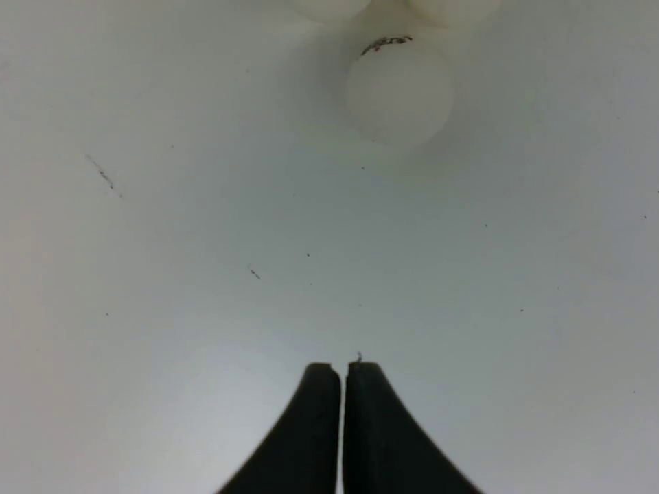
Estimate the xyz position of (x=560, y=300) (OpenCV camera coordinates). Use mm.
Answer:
(95, 22, 255)

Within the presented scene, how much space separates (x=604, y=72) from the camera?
0.254 metres

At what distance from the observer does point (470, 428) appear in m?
0.253

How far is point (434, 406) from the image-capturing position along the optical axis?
0.829ft

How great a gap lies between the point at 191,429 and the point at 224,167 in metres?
0.106

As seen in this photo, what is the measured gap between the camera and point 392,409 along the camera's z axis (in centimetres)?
9.5

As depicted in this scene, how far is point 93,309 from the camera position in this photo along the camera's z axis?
0.247 meters

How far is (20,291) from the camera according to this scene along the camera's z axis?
0.246 meters

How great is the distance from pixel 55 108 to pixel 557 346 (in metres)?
0.223

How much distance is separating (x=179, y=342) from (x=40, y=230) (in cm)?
7.0

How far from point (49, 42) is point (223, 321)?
0.424 feet

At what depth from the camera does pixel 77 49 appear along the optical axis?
9.69 inches

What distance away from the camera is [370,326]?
0.251 metres

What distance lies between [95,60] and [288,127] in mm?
80

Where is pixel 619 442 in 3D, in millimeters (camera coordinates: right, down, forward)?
(120, 81, 256)

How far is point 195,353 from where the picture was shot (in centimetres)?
24.9

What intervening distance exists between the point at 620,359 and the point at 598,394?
17 mm

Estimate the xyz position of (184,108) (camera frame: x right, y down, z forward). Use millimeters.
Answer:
(-58, -55, 248)
